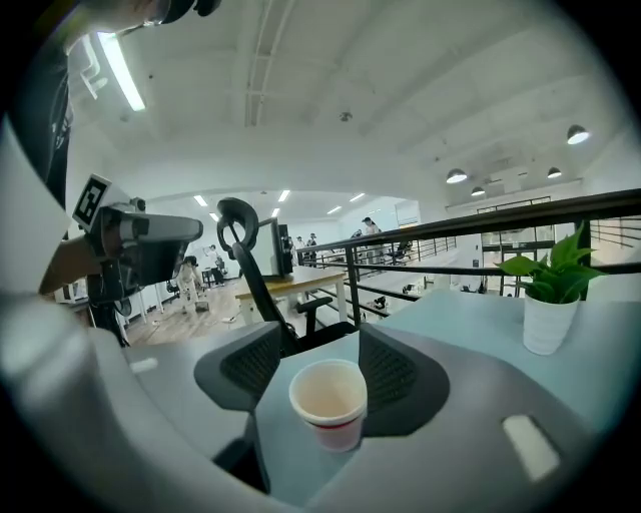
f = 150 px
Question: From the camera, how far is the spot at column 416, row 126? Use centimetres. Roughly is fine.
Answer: 272 cm.

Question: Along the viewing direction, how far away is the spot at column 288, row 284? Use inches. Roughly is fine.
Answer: 41 in.

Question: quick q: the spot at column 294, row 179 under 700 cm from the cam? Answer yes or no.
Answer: Yes.

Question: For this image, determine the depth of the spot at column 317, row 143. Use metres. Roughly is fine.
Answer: 2.84 m.

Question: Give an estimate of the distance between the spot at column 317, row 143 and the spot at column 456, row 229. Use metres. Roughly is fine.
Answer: 3.26 m.

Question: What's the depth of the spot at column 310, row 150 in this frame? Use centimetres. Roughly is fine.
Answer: 281 cm.

